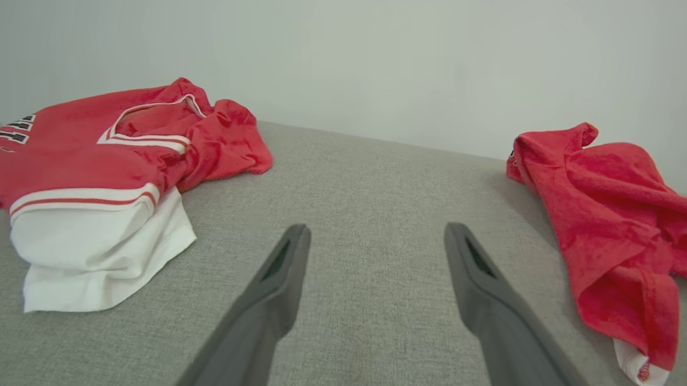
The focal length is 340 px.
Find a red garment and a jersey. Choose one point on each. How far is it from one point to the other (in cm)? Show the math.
Red garment: at (616, 220), depth ≈ 25.7 cm
Jersey: at (87, 159), depth ≈ 24.5 cm
Offset across the image ≈ 40.8 cm
Depth offset = 25.7 − 24.5 = 1.2 cm
Distance = √(offset across the image² + depth offset²) = √(40.8² + 1.2²) = 40.8 cm
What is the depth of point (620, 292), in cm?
23.1
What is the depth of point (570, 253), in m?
0.269
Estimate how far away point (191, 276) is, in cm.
21.7
